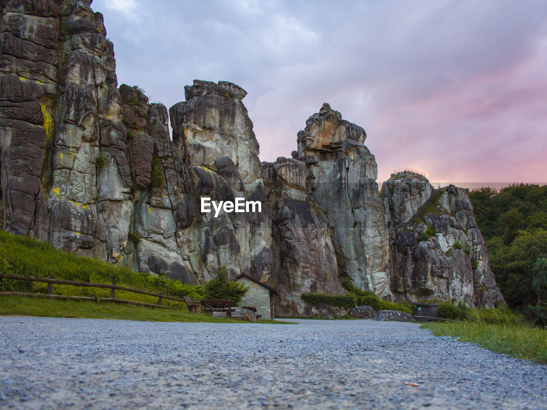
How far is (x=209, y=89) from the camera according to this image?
46804 millimetres

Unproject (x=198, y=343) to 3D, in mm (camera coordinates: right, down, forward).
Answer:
(-1291, 2410, 7497)

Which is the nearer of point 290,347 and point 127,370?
point 127,370

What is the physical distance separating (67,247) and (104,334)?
2439cm

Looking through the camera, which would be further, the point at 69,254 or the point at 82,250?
the point at 82,250

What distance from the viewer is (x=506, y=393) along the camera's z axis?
4.20 m

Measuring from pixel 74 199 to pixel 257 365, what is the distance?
100 ft

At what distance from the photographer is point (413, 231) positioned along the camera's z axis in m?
57.3

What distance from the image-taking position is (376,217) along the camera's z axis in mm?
53537

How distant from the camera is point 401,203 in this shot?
199 feet

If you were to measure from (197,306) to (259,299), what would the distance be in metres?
12.0

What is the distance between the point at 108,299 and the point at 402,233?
46.6 m

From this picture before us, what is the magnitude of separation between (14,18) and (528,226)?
254 feet

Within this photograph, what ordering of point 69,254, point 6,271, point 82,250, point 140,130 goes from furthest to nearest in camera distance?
point 140,130, point 82,250, point 69,254, point 6,271

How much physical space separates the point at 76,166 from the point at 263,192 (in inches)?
742

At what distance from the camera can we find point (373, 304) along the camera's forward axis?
4753cm

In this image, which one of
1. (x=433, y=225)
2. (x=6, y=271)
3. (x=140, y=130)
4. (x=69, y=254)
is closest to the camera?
(x=6, y=271)

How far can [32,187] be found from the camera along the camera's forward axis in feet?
99.8

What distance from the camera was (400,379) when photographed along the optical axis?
15.5 ft

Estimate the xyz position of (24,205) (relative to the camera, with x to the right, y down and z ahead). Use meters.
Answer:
(-16.98, 0.00, 29.67)

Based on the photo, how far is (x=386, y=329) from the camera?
14744 mm

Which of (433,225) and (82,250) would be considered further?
(433,225)

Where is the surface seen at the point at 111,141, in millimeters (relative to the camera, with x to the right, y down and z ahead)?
(-13011, -5101, 34814)
